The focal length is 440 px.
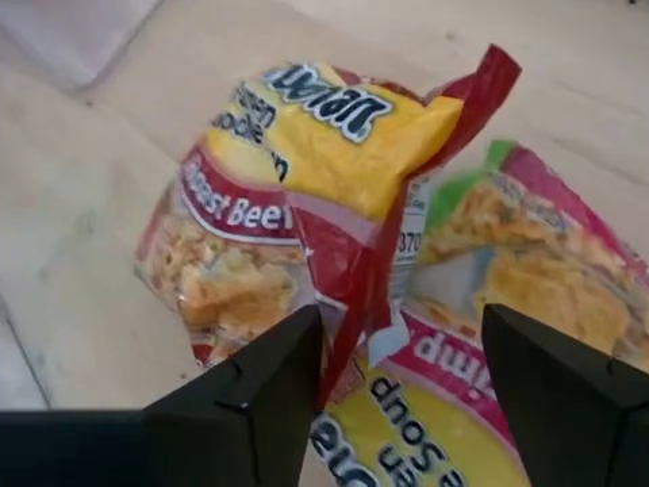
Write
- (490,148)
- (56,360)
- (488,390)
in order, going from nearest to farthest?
(488,390)
(490,148)
(56,360)

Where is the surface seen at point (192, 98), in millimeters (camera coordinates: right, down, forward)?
(-66, -73, 226)

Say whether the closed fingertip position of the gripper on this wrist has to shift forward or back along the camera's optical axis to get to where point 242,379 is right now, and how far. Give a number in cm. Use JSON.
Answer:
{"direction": "back", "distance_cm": 4.1}

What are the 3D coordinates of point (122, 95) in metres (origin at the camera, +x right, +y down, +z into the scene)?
(-0.110, -0.081, 0.247)

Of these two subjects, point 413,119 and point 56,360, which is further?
point 56,360

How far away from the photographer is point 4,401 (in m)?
0.23

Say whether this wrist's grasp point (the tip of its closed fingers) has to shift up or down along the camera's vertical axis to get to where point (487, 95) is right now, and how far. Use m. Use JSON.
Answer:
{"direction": "up", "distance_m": 0.051}

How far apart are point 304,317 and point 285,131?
5.0 centimetres

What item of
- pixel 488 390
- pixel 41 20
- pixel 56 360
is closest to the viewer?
pixel 488 390

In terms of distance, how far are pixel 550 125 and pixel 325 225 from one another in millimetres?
106

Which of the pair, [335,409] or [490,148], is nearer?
[335,409]

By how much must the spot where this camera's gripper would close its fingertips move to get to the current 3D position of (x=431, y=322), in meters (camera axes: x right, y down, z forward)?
(0.012, 0.004, 0.018)

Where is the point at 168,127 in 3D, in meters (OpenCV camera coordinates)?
(-0.078, -0.059, 0.228)

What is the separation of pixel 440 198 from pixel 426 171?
0.06 m

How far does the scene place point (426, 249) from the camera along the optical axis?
14.1 centimetres

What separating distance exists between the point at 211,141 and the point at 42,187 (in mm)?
153

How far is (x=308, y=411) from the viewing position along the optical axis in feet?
0.29

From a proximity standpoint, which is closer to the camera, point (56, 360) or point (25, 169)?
point (56, 360)

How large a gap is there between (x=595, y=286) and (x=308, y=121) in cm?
8.7

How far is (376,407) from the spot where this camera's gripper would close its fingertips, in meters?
0.03

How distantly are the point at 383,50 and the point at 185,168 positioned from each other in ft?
0.32

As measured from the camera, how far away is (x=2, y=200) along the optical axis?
0.27 m

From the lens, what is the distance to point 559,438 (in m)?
0.07

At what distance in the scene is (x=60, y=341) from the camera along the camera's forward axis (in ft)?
0.72

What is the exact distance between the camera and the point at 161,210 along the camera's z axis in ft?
0.54

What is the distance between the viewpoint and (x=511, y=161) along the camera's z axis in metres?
0.14

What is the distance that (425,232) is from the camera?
5.75 inches
